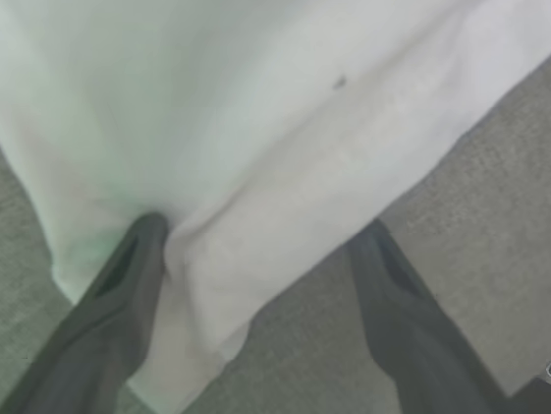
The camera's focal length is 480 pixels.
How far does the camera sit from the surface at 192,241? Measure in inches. 3.7in
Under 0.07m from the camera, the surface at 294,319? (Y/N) N
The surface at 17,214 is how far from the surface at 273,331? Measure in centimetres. 5.4cm
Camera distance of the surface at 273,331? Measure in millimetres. 101mm
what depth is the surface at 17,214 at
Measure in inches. 3.2in
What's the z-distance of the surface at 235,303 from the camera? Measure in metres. 0.096m
